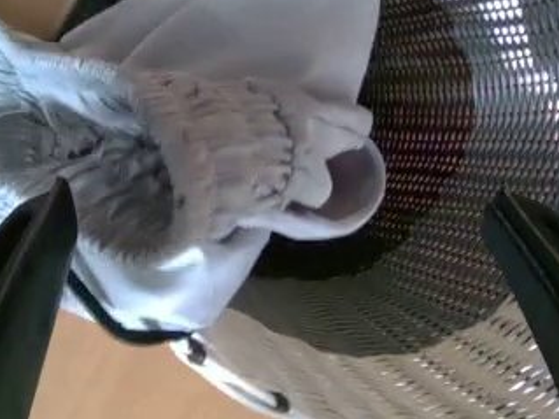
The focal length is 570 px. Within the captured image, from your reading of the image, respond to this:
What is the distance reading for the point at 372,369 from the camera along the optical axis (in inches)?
16.40

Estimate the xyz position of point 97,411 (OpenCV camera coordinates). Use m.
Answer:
(-0.214, 0.237, 0.649)

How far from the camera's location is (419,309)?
52.2cm

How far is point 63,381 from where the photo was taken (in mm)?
629

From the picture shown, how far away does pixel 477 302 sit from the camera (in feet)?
1.662

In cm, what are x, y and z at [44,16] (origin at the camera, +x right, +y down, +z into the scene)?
(-22.6, -18.5, 54.3)

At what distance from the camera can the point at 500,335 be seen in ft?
1.504

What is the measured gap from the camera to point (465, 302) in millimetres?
514

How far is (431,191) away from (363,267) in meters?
0.129

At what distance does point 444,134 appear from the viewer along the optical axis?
2.266 feet

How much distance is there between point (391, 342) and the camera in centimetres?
46.6

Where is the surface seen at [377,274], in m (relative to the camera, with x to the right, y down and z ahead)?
(0.101, 0.068, 0.601)

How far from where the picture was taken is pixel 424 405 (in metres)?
0.369
